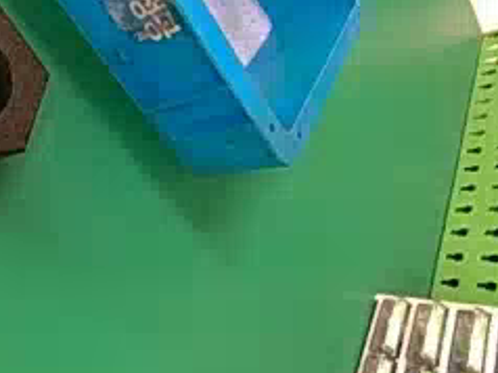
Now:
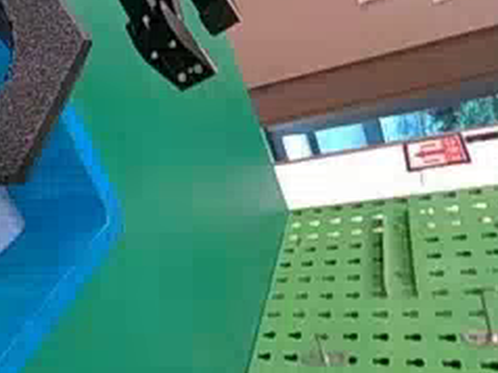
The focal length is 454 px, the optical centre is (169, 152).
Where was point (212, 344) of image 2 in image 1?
[421, 153]
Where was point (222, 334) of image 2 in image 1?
[429, 145]
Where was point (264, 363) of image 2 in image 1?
[472, 174]
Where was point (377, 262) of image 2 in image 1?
out of view
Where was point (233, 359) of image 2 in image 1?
[441, 169]
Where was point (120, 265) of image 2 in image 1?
[340, 71]
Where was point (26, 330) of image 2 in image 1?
[320, 79]
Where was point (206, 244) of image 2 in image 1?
[408, 60]
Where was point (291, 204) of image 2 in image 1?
[486, 27]
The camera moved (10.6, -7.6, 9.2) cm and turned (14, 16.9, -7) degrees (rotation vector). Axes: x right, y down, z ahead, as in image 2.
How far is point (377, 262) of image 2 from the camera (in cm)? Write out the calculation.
In image 1: out of view, so can't triangulate
Depth ≈ 92.5 cm
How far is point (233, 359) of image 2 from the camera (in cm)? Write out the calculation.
In image 1: (441, 169)
Lens distortion: small
Without the rotation = (441, 169) rotated by (-14, -16.9, 7) degrees = (280, 298)
Parallax in y = 298 - 359 = -61 px
Pixels from centre = 298 - 152 = 146 px
Depth = (focal length × move down - pixels from centre × move ahead) / parallax = (454 × (-7.6) - 146 × 9.2) / (-61) = (-3450.4 - 1343.2) / (-61) = -4793.6 / (-61) = 78.6 cm
